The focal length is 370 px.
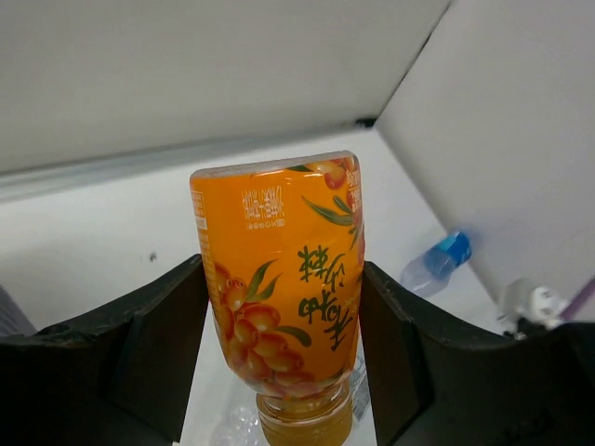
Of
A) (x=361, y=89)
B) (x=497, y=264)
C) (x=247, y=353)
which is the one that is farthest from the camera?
(x=361, y=89)

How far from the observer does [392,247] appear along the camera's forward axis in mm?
662

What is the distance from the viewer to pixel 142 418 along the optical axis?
8.5 cm

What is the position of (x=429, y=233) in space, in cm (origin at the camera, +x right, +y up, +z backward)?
(25.6, -1.4, -70.6)

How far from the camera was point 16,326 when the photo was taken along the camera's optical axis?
0.282m

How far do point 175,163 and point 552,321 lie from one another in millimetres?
562

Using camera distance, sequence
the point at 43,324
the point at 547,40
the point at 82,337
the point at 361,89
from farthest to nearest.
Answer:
the point at 361,89, the point at 547,40, the point at 43,324, the point at 82,337

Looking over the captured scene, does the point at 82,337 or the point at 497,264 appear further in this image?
the point at 497,264

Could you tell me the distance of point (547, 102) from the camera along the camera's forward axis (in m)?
0.519

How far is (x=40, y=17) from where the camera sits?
0.375 metres

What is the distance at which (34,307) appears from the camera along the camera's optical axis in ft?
1.480

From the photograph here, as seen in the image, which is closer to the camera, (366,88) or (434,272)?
(434,272)

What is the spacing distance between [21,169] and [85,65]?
0.678 ft

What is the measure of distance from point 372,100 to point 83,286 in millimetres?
632

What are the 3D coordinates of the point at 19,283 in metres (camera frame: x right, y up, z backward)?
(-0.353, -0.073, -0.460)

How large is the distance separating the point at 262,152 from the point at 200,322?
58.4 centimetres

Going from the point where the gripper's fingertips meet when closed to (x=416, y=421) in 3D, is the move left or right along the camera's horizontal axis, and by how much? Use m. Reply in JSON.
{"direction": "right", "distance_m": 0.031}

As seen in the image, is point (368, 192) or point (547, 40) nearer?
point (547, 40)

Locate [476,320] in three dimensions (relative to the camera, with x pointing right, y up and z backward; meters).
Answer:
(0.313, -0.164, -0.635)

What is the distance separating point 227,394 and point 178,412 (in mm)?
391

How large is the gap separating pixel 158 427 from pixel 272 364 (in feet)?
0.127

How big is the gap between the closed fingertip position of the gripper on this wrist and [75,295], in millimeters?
435

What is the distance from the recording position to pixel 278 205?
0.105 metres

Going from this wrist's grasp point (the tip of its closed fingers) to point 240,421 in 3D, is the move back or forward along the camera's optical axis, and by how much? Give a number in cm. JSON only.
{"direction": "forward", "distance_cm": 30.4}

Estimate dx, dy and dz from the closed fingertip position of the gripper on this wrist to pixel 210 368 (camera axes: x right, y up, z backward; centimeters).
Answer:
(-10.7, -16.9, -32.5)

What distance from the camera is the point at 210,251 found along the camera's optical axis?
0.383 feet

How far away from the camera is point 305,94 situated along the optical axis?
2.176ft
